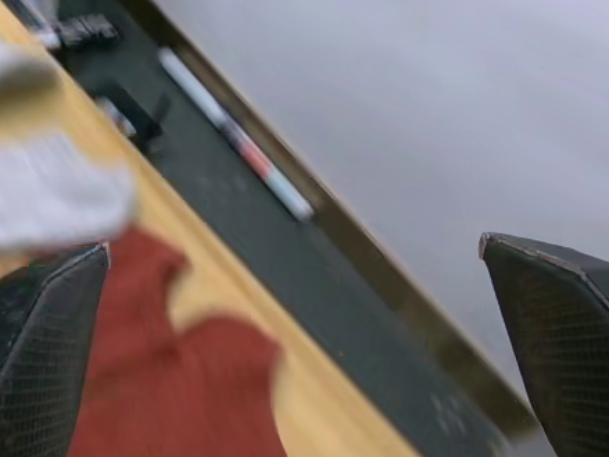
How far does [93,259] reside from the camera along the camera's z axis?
0.092m

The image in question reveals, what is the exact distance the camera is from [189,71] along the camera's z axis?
1413 mm

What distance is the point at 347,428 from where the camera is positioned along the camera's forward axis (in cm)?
30.3

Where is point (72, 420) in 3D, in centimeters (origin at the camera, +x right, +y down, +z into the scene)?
(-3.7, 3.0, 8.4)

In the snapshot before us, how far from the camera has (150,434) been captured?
261mm

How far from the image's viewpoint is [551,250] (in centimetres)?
9.3

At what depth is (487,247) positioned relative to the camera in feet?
0.357

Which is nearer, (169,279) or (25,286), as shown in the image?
(25,286)

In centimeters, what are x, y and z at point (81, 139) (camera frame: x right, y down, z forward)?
(-15.6, -6.2, 36.0)

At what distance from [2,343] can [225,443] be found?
22.9 cm

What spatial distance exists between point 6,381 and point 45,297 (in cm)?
1.4

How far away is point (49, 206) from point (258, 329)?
0.147 metres

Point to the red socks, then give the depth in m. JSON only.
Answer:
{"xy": [140, 424], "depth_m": 0.262}

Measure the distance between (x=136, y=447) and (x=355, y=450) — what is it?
0.116 metres

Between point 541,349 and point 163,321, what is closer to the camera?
point 541,349

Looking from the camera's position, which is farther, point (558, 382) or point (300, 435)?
point (300, 435)

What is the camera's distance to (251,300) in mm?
321

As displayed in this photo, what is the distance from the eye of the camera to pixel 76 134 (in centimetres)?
36.2
